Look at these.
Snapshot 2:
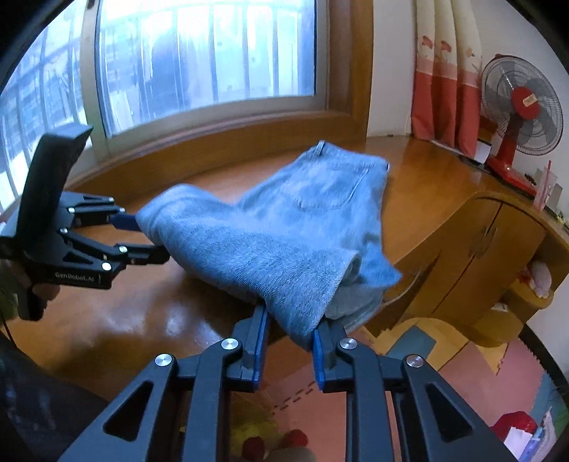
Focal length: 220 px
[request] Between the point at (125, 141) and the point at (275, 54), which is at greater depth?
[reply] The point at (275, 54)
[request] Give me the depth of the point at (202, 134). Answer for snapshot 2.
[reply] About 15.0 inches
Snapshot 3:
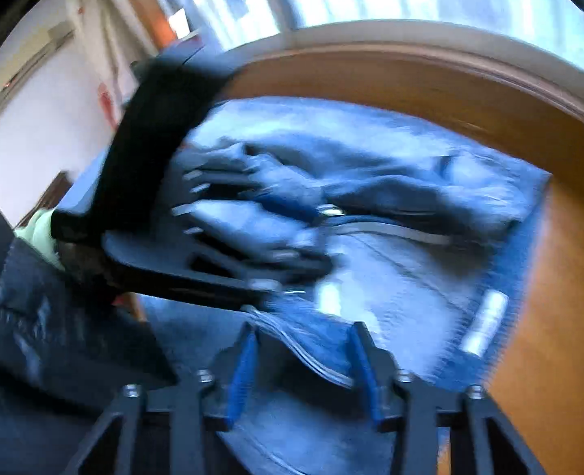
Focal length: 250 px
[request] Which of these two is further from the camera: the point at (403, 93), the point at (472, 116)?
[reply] The point at (403, 93)
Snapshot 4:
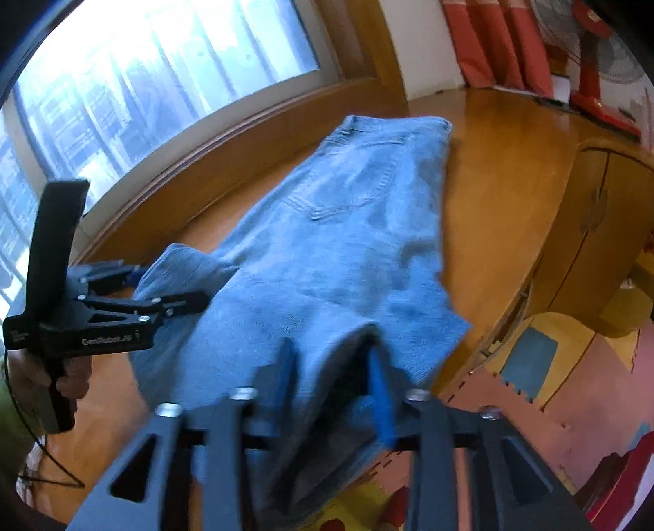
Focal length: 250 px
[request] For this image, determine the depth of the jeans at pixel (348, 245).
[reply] About 7.1 inches
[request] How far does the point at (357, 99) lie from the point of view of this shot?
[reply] About 15.3 inches
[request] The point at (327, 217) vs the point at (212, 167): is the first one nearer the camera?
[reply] Yep
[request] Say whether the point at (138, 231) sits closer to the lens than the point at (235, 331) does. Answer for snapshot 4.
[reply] Nope
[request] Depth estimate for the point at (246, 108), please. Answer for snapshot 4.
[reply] About 15.0 inches
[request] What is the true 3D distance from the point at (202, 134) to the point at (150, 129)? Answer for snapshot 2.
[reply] About 5.2 inches
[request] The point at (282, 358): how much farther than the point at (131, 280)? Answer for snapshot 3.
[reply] About 3.3 inches
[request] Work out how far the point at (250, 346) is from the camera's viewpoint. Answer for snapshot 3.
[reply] About 3.9 inches
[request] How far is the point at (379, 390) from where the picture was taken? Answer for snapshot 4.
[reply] About 3.2 inches
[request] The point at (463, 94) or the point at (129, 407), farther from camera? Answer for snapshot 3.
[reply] The point at (463, 94)
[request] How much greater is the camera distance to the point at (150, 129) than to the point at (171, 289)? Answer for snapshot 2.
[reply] About 6.2 inches
